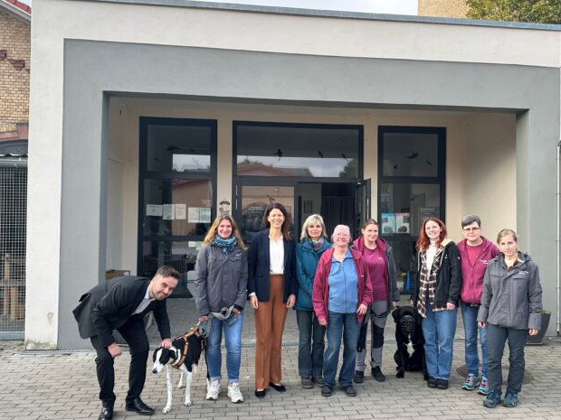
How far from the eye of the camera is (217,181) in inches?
373

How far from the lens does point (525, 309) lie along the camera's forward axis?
433 centimetres

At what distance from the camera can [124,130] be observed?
9.20 metres

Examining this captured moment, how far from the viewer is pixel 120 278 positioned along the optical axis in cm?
419

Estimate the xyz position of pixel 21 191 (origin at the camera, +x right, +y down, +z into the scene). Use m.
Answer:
(-3.39, -0.25, 6.69)

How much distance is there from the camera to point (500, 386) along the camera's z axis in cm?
445

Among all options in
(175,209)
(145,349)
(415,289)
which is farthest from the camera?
(175,209)

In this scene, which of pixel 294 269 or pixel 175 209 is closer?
pixel 294 269

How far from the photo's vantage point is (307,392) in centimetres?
486

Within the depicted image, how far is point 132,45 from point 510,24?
5.19 metres

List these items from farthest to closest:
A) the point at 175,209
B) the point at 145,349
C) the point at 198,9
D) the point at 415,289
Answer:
the point at 175,209 > the point at 198,9 > the point at 415,289 > the point at 145,349

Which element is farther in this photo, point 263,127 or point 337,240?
point 263,127

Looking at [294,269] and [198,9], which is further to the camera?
[198,9]

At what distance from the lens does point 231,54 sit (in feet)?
21.8

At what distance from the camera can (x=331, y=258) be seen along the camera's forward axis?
4.67m

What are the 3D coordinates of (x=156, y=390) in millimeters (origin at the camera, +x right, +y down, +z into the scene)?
(-1202, 1764, 4942)

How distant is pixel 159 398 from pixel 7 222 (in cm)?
354

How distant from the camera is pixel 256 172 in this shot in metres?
9.58

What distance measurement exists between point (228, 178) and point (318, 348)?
5.13 m

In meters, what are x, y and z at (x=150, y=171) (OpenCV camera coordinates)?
(-2.41, -0.72, 9.40)

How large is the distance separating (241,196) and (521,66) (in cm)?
521

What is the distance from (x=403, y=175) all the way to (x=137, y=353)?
686 centimetres

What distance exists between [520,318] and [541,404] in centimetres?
92
